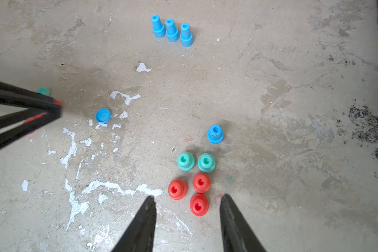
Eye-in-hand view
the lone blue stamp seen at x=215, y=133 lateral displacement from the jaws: Right 0.042 metres.
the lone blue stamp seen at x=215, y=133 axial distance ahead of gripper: 0.147 metres.
